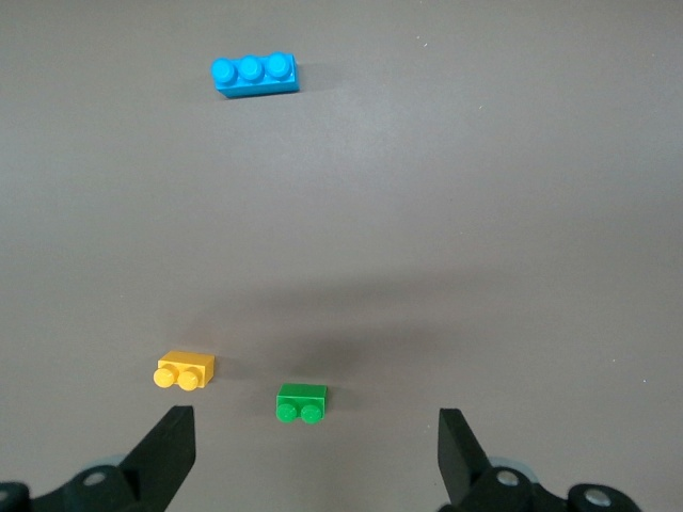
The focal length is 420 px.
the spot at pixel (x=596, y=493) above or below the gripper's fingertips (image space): Below
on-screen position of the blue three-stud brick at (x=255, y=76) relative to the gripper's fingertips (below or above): Above
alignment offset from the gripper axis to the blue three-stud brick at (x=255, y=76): 3.6 inches left, 9.6 inches up
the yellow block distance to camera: 20.9 inches
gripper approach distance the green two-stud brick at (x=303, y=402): 14.2 inches
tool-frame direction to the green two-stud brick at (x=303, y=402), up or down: Down
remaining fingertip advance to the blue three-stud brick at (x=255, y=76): 12.8 inches
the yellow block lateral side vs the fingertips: Left
